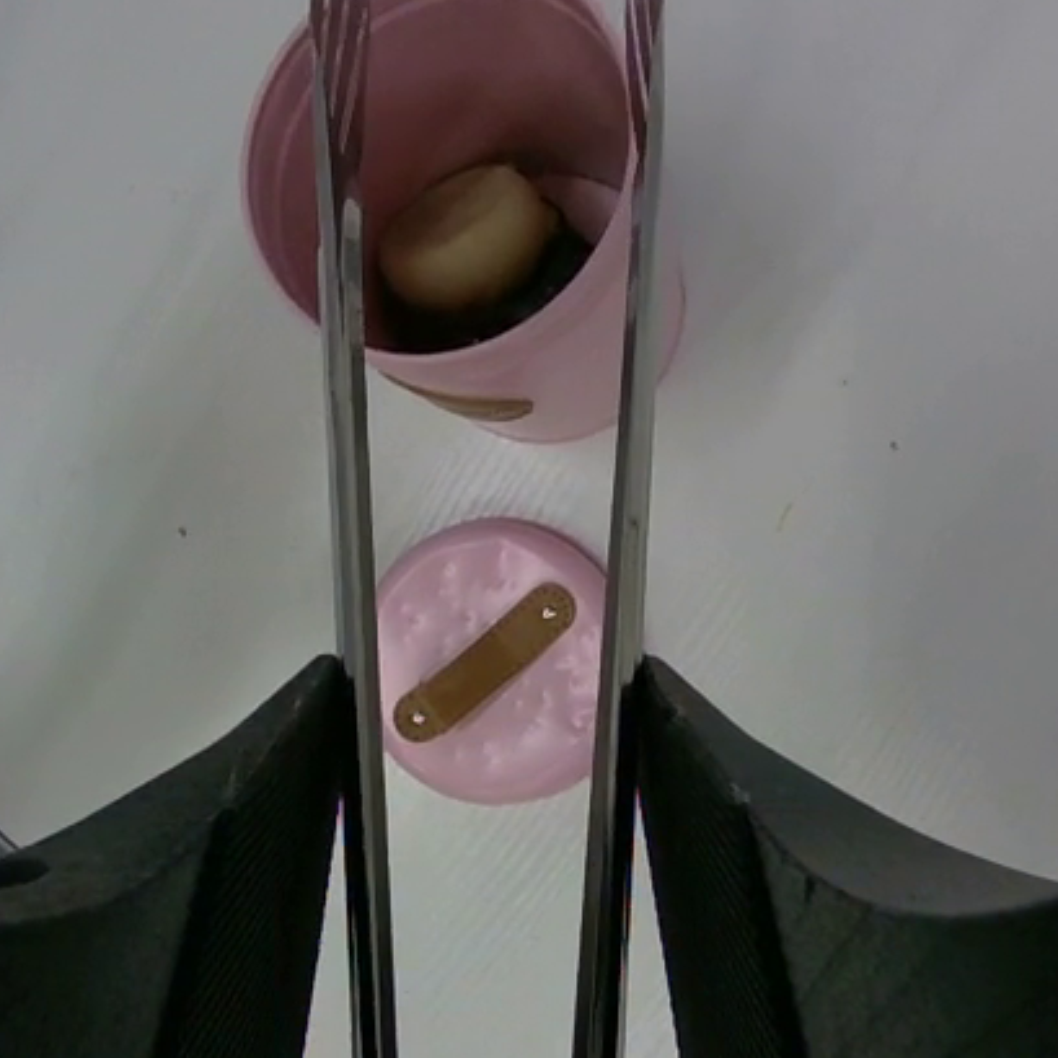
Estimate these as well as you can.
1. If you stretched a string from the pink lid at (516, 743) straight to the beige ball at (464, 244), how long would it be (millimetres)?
Close to 176 millimetres.
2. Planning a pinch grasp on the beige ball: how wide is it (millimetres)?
Looks like 56 millimetres.
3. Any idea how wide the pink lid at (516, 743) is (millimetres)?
It measures about 82 millimetres.
